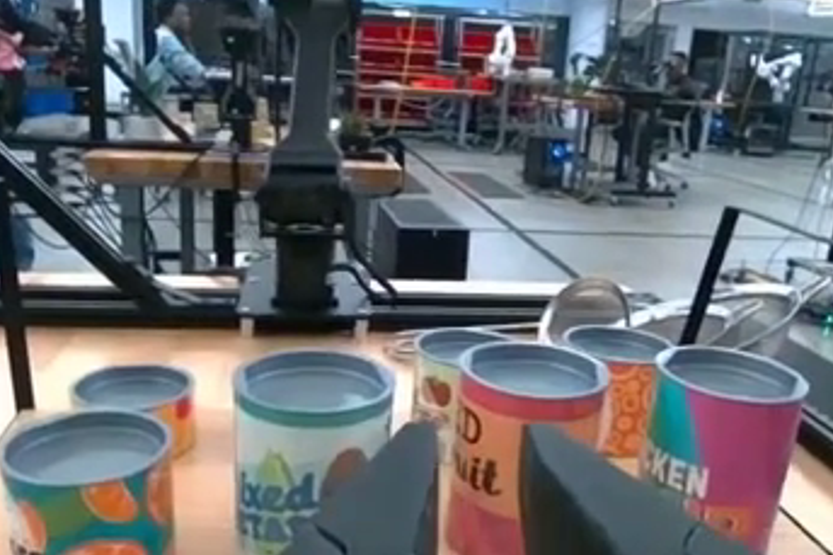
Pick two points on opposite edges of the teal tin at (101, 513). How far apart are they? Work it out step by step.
Actual size: about 5.7 cm
Edge pixels: (10, 517), (172, 510)
Apparent size = sqrt((172 - 10)^2 + (517 - 510)^2) = 162 px
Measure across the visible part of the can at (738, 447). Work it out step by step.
Actual size: about 5.9 cm
Edge pixels: (649, 426), (788, 460)
Apparent size = sqrt((788 - 649)^2 + (460 - 426)^2) = 143 px
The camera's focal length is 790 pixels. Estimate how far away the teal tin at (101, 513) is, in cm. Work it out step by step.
Distance from the camera = focal length * actual size / apparent size = 790 * 5.7 / 162 = 27.8 cm
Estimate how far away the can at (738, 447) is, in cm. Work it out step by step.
Distance from the camera = focal length * actual size / apparent size = 790 * 5.9 / 143 = 32.6 cm
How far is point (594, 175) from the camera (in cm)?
450.6
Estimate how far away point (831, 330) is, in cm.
361.8
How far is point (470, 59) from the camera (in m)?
4.411
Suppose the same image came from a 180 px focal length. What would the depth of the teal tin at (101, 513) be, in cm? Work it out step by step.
Distance from the camera = focal length * actual size / apparent size = 180 * 5.7 / 162 = 6.3 cm
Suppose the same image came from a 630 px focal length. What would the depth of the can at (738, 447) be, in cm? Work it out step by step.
Distance from the camera = focal length * actual size / apparent size = 630 * 5.9 / 143 = 26.0 cm
